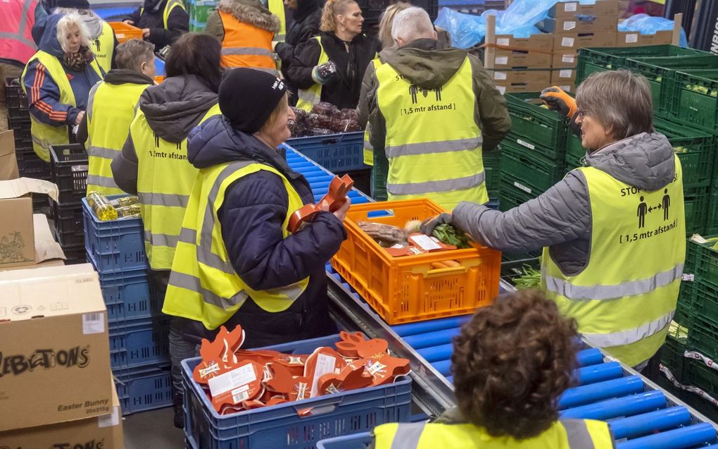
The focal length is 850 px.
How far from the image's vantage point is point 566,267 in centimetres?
314

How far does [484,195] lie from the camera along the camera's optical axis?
476cm

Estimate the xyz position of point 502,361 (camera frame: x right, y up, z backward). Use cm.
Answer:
(27, -26, -162)

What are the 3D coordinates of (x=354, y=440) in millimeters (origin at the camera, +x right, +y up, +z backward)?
(-13, -600, -2361)

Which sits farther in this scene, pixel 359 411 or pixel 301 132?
pixel 301 132

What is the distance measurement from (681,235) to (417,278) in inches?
42.5

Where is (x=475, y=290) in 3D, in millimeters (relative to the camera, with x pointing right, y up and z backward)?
(441, -250, -3219)

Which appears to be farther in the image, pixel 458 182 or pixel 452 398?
pixel 458 182

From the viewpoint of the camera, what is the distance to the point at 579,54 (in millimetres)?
6430

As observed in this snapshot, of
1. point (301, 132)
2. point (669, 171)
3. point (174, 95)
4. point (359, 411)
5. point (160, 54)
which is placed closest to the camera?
point (359, 411)

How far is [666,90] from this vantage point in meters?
5.70

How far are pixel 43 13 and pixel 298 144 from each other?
326 cm

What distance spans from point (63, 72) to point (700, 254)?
4.52 meters

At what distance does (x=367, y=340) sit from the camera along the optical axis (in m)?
2.95

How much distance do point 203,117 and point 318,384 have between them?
6.05 ft

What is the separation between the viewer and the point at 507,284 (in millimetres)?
3537

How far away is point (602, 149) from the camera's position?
307cm

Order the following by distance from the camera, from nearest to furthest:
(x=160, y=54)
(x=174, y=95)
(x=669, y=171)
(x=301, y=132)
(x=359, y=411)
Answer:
(x=359, y=411) → (x=669, y=171) → (x=174, y=95) → (x=301, y=132) → (x=160, y=54)

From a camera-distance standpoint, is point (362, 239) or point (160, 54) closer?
point (362, 239)

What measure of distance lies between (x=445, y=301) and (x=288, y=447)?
917 mm

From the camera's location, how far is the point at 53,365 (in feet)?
8.70

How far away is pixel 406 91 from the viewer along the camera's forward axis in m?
4.42

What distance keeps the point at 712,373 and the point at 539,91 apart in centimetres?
509
